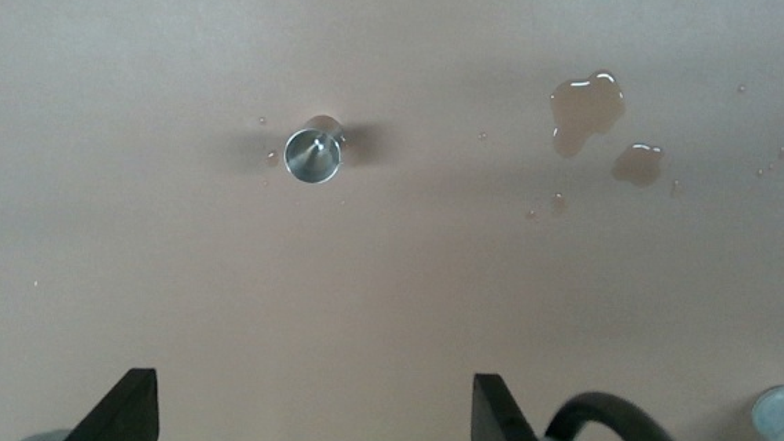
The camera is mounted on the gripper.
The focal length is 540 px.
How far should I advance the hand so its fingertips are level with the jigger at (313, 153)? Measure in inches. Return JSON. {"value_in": 12.1}
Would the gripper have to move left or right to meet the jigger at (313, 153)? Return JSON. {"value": "left"}
